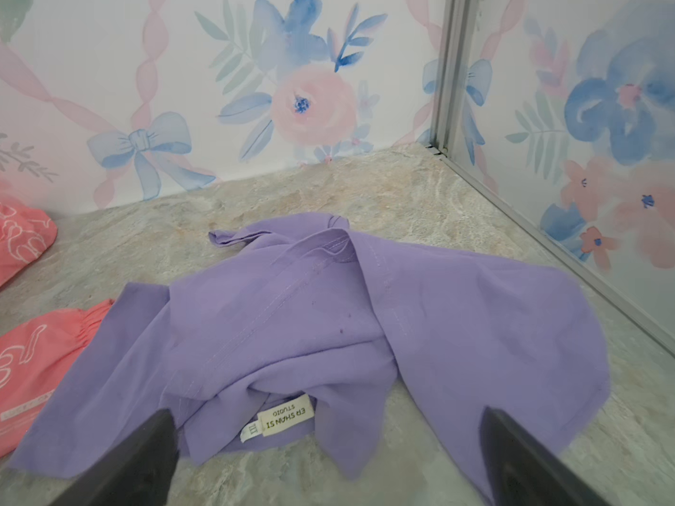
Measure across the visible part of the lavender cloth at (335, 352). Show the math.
Actual size ≈ 42.1 cm
Edges: (93, 340), (607, 366)
Size in the image = √((607 - 93)² + (366 - 340)²) = 515 px
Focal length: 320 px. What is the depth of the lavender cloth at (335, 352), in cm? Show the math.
Distance = focal length × actual size / size in the image = 320 × 42.1 / 515 = 26.2 cm
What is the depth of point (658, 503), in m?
0.194
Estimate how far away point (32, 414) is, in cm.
24.7
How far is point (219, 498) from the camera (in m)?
0.215
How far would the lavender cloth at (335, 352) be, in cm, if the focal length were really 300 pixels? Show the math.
Distance = focal length × actual size / size in the image = 300 × 42.1 / 515 = 24.5 cm
